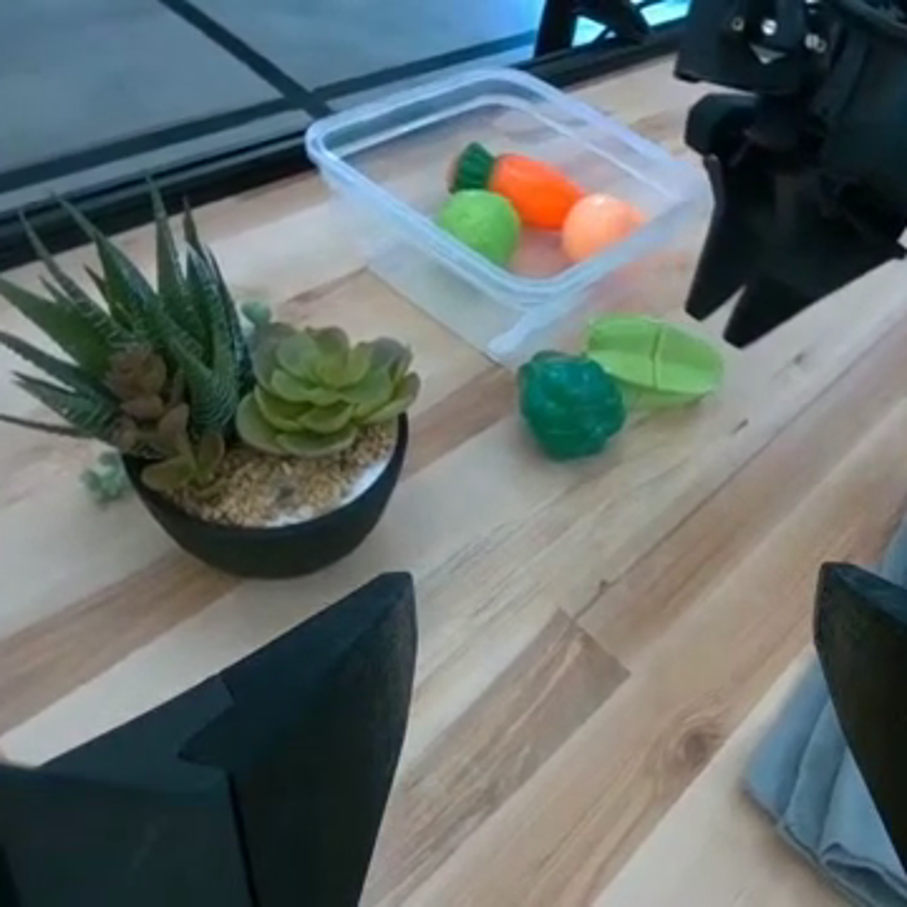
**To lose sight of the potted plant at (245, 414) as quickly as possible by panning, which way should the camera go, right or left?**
right

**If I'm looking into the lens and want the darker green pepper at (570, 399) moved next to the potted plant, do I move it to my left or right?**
right

